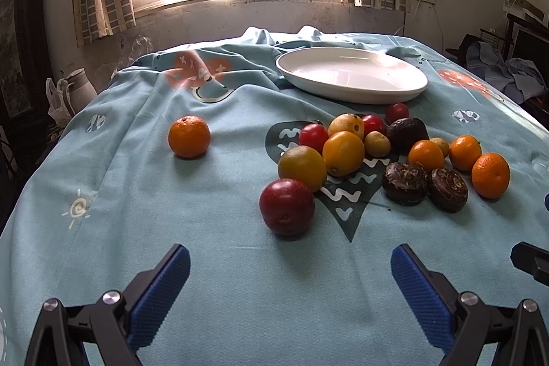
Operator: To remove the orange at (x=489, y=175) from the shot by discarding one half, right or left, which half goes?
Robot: Right.
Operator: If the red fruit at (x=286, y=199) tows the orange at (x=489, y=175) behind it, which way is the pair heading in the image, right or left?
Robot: Left.
